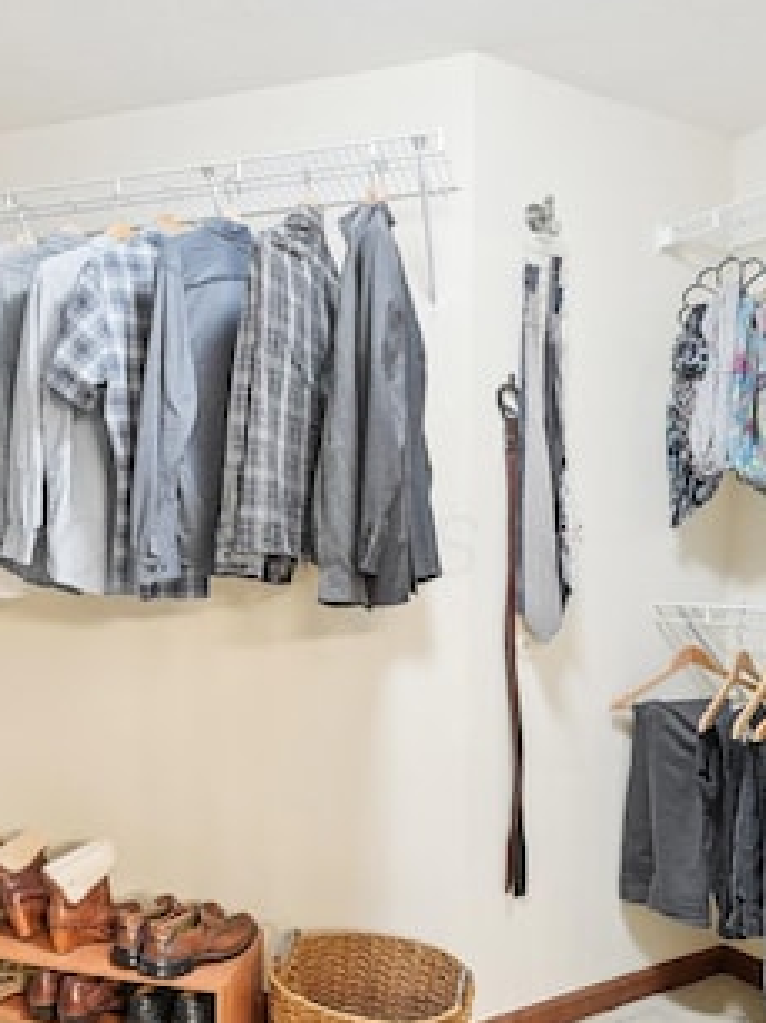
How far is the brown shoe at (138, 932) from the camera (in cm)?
194.3
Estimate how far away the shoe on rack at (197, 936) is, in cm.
190.0
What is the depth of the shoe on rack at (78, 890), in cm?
197.9
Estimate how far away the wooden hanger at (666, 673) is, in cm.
222.9
